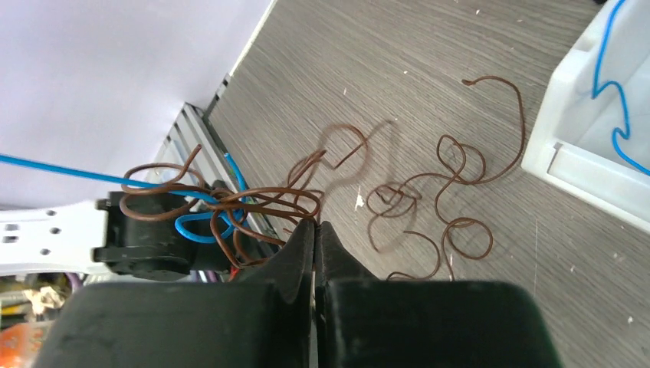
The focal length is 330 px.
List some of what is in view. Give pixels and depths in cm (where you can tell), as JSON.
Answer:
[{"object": "white bin", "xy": [568, 161], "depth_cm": 17.8}, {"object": "blue cable", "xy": [61, 169]}]

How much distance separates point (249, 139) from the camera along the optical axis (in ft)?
1.471

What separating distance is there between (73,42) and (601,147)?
607 millimetres

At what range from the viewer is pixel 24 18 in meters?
0.420

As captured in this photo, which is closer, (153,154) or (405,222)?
(405,222)

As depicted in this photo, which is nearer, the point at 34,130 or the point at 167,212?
the point at 167,212

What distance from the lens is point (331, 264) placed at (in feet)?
0.302

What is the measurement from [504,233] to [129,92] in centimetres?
57.0

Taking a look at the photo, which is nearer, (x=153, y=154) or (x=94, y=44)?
(x=94, y=44)

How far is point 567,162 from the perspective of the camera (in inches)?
7.01

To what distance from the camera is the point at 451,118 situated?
26.9cm

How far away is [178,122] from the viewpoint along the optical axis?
0.599m

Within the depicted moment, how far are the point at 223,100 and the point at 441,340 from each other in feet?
1.747

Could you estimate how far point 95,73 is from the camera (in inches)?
19.52

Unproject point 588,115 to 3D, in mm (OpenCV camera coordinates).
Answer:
(154, -42, 189)

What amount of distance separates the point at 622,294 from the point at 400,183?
6.19 inches

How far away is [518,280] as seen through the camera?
21.7cm

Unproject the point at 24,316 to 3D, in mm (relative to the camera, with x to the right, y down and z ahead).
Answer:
(-2899, 1255, 3216)
